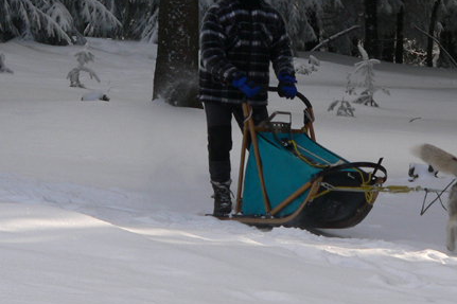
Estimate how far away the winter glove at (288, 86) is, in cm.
2950.0
